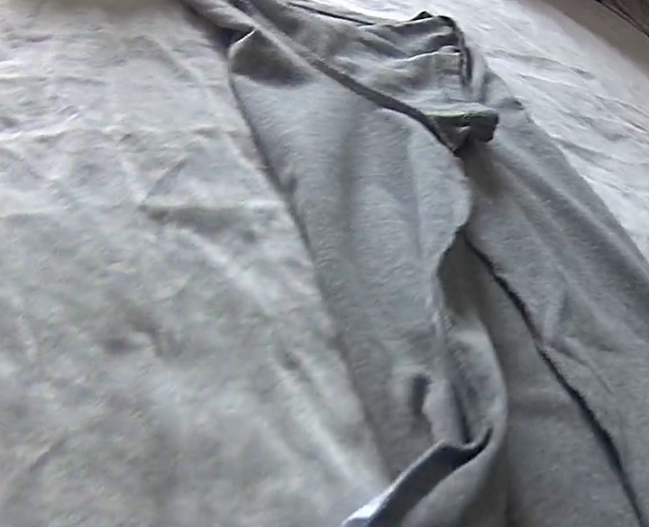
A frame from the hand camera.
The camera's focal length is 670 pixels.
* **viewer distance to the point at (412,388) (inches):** 10
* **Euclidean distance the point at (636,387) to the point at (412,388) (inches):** 5
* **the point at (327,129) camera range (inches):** 14
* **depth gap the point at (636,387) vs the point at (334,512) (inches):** 4
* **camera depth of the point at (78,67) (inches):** 14
